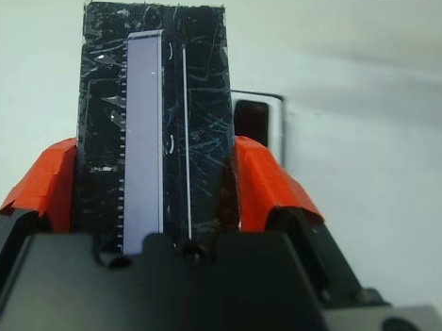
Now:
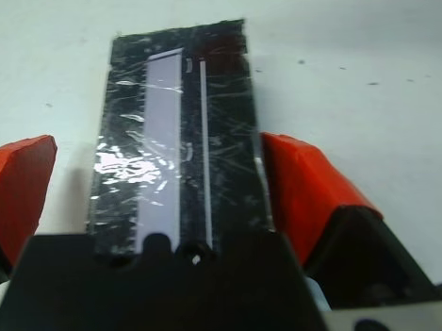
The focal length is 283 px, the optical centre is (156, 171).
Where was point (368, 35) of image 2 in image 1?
[362, 108]
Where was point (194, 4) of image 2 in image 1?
[266, 78]
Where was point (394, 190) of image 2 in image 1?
[361, 178]
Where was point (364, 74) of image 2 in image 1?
[356, 126]
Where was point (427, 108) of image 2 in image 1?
[388, 146]
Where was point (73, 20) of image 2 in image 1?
hidden
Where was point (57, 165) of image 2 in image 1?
hidden
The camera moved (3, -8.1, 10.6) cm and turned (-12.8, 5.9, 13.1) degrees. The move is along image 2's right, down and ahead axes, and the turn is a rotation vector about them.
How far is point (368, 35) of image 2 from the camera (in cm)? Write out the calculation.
In image 1: (362, 108)
Lens distortion: small
With the camera's turn undone = (362, 108) rotated by (12.8, -5.9, -13.1) degrees = (310, -1)
Shift in x = 310 - 368 = -58 px
Pixels from centre = 310 - 156 = 154 px
Depth = (focal length × move right - pixels from centre × move ahead) / shift = (283 × 3 - 154 × 10.6) / (-58) = (849 - 1632.4) / (-58) = -783.4 / (-58) = 13.5 cm
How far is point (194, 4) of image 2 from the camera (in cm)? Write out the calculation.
In image 1: (266, 78)
Lens distortion: small
With the camera's turn undone = (266, 78) rotated by (12.8, -5.9, -13.1) degrees = (211, -16)
Shift in y = -16 - 4 = -20 px
Pixels from centre = -16 - 171 = -187 px
Depth = (focal length × move down - pixels from centre × move ahead) / shift = (283 × (-8.1) - (-187) × 10.6) / (-20) = (-2292.3 - (-1982.2)) / (-20) = -310.1 / (-20) = 15.5 cm
